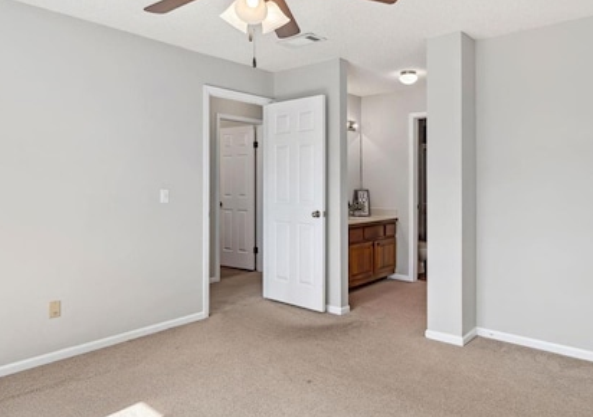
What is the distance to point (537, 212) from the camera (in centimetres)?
317

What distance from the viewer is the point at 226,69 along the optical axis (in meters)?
4.22

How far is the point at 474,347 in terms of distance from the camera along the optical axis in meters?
3.26

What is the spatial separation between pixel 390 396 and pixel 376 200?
3.64 m

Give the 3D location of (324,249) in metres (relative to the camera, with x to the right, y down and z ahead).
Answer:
(0.28, 0.38, 4.19)

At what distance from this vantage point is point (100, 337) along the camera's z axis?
348cm

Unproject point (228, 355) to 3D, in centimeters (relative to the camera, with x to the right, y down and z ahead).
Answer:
(-47, 103, 324)

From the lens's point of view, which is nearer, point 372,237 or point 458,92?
point 458,92

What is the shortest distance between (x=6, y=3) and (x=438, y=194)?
319cm

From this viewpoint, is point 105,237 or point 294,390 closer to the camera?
point 294,390

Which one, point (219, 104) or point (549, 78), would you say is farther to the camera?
point (219, 104)

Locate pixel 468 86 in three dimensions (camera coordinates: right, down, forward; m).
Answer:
(1.34, -0.95, 3.34)

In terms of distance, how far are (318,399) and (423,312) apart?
194 cm

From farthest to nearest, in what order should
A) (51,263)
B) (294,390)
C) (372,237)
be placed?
(372,237) → (51,263) → (294,390)

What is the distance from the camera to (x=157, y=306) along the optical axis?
3.82 meters

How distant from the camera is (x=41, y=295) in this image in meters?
3.18

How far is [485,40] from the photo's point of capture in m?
3.36

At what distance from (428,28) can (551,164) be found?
4.44ft

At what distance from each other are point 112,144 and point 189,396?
6.29 feet

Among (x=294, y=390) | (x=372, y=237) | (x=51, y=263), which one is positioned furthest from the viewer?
(x=372, y=237)

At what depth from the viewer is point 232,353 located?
10.8 feet

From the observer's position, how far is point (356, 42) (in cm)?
360

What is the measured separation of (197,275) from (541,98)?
3166 mm
